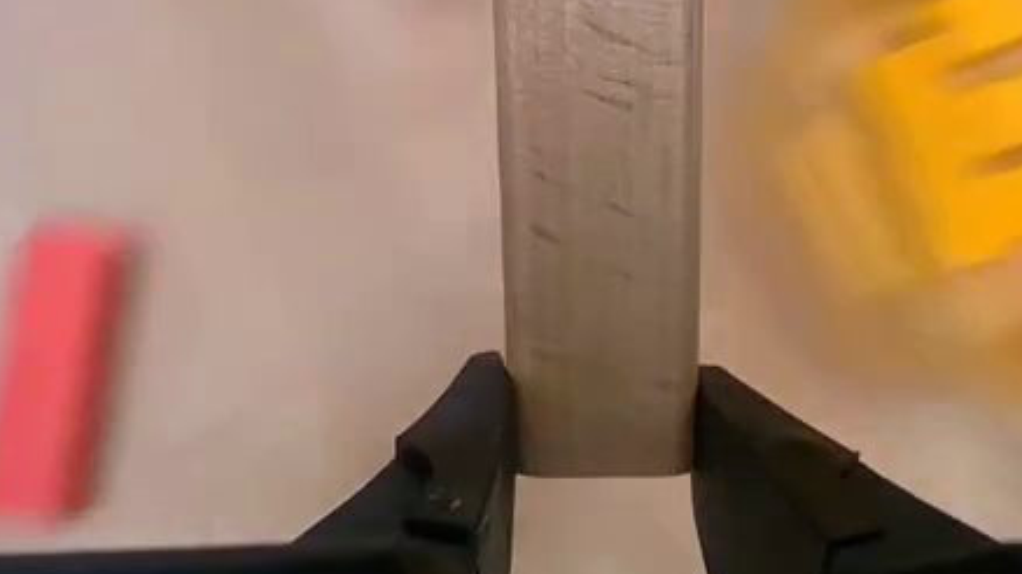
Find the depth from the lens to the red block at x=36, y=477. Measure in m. Approximately 0.189 m
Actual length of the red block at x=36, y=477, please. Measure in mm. Approximately 76 mm
